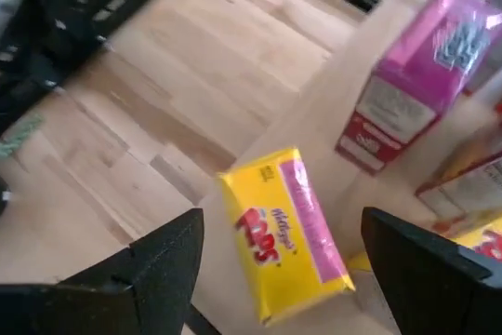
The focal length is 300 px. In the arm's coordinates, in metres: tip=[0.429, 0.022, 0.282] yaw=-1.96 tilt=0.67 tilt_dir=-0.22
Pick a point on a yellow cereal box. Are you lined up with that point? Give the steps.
Yellow cereal box: at (294, 266)
Going straight down, the gripper lands at: (289, 227)
Error right in the image ≈ 0.001 m
Error up in the image ≈ -0.016 m
Image right, in the arm's axes = (cos(yaw), sin(yaw)) = (cos(-1.96), sin(-1.96)) = (-0.379, -0.925)
Image up, in the arm's axes = (-sin(yaw), cos(yaw)) = (0.925, -0.379)
Move = error right * image right + error up * image up = 0.001 * (-0.379, -0.925) + (-0.016) * (0.925, -0.379) = (-0.015, 0.005) m
New position = tip + move = (0.429, 0.022) + (-0.015, 0.005) = (0.414, 0.027) m
Length of the move = sqrt((-0.015)^2 + 0.005^2) = 0.016 m
Lined up (within 0.02 m)? 0.016 < 0.02, so yes
